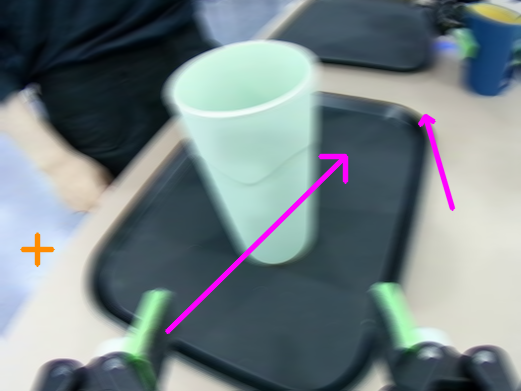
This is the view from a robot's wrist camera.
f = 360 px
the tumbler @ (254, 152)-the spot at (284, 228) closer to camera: The tumbler @ (254, 152).
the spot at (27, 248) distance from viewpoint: 1613 mm.
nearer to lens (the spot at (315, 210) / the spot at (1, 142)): The spot at (315, 210).
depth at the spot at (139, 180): 396 mm.
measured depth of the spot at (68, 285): 314 mm.
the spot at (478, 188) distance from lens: 315 mm.
